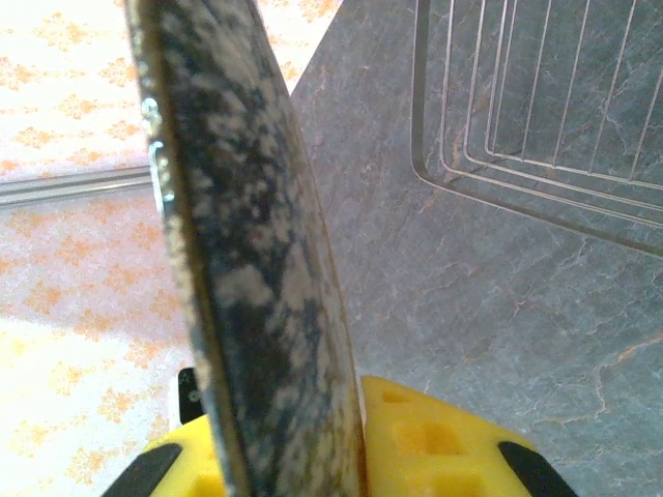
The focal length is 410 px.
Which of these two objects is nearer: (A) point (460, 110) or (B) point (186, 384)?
(B) point (186, 384)

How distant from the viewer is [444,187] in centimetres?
48.2

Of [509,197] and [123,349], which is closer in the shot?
[509,197]

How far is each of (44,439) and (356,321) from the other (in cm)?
53.3

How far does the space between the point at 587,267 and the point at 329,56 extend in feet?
1.515

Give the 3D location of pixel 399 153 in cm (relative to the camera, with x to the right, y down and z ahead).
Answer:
(8.5, -12.2, 53.8)

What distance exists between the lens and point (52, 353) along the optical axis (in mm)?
667

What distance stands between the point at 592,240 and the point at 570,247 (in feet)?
0.069

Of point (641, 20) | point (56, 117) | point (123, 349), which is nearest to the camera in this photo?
point (641, 20)

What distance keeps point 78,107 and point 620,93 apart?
2.154 ft

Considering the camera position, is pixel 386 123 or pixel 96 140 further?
pixel 96 140

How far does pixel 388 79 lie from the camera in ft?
1.710

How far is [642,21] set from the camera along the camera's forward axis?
0.293 metres

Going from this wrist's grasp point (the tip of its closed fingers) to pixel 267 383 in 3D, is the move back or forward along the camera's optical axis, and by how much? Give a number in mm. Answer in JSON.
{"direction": "back", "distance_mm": 47}

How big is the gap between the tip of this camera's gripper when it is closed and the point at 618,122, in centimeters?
34.6

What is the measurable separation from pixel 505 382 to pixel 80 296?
2.281 ft

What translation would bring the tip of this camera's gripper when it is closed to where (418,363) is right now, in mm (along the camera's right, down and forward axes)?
(124, 144, 516)

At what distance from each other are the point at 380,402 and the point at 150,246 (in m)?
0.800

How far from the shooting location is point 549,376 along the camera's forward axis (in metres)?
0.426

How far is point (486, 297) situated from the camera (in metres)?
0.473

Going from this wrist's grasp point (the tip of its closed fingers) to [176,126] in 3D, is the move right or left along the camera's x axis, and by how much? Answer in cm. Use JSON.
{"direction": "left", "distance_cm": 1.7}

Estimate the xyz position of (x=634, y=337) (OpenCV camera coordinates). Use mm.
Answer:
(259, 80, 347)

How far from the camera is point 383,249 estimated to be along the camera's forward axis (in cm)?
61.5

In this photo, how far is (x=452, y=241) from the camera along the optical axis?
1.629ft

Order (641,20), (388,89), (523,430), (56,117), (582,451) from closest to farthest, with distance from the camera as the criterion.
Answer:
1. (641,20)
2. (582,451)
3. (523,430)
4. (388,89)
5. (56,117)

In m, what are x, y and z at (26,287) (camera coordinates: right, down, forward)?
(-0.523, 0.071, 0.679)

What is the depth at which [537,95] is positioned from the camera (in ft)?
1.210
